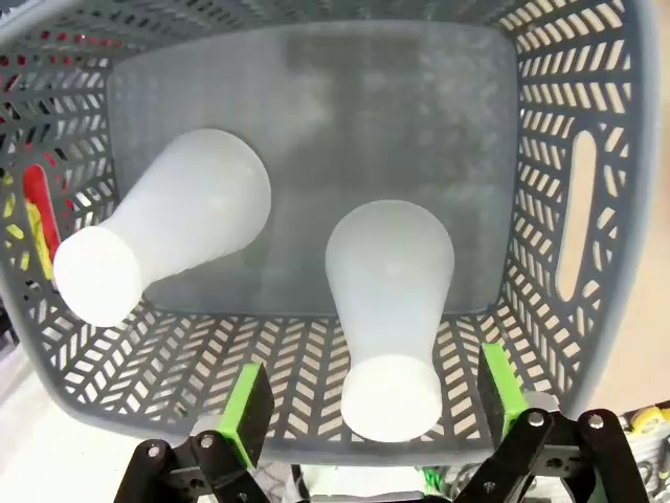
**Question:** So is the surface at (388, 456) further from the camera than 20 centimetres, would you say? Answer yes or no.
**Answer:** no

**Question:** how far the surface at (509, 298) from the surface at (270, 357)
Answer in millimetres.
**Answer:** 167 millimetres

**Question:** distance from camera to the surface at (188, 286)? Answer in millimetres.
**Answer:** 280 millimetres

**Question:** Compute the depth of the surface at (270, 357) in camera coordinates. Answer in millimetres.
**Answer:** 239 millimetres

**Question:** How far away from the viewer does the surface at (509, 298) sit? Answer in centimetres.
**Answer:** 24.5 centimetres

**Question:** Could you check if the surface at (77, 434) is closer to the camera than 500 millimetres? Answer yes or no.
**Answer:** no

